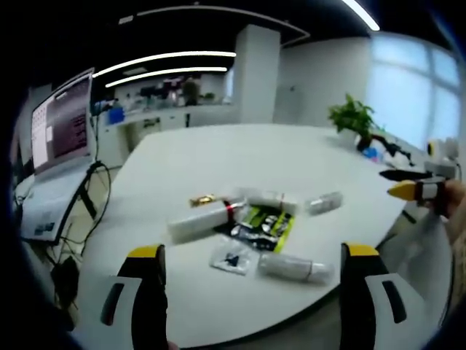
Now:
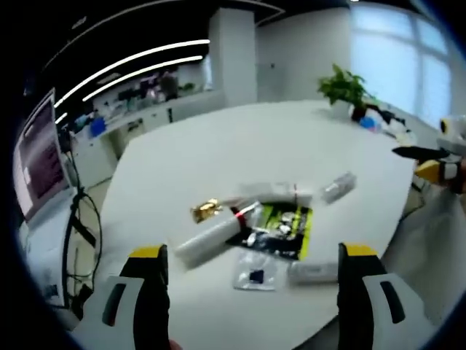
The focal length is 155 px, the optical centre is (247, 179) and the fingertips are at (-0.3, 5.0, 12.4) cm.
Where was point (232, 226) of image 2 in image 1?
[221, 215]
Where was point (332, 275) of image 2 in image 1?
[299, 271]
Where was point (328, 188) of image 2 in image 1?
[313, 202]
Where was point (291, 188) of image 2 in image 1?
[279, 196]
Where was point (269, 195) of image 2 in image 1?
[258, 199]
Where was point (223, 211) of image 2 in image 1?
[216, 202]
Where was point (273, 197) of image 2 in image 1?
[261, 201]
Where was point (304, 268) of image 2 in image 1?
[275, 262]
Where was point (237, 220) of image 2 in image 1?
[226, 212]
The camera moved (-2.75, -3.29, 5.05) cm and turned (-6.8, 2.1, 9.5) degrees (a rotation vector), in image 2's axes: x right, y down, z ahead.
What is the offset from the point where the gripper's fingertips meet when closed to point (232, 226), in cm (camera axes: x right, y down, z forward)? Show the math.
In image 1: (221, 215)
Lens distortion: small
Corrected for the turn = (221, 215) rotated by (6.8, -2.1, -9.5) degrees = (220, 200)
Shift in y = 200 − 226 = -26 px
Pixels from centre = 200 − 179 = 21 px
Depth = (focal length × move down − pixels from centre × move ahead) ÷ shift = (155 × (-3.29) − 21 × 5.05) ÷ (-26) = (-509.95 − 106.05) ÷ (-26) = -616 ÷ (-26) = 23.7 cm
Right of the camera ≈ -2.5 cm
Down from the camera ≈ 7.3 cm
Offset = (right, down, depth) − fingertips = (-2.5, 7.3, 23.7) − (-0.3, 5.0, 12.4) = (-2.2, 2.3, 11.3) cm
Would the fingertips close on that exact spot? no
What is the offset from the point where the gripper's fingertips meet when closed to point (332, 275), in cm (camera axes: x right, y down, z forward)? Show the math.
In image 1: (299, 271)
Lens distortion: too large to triangulate
Estimated depth ≈ 15.9 cm
Right of the camera ≈ 11.6 cm
Down from the camera ≈ 13.2 cm
Offset = (right, down, depth) − fingertips = (11.6, 13.2, 15.9) − (-0.3, 5.0, 12.4) = (11.9, 8.2, 3.5) cm
Would the fingertips close on that exact spot? no
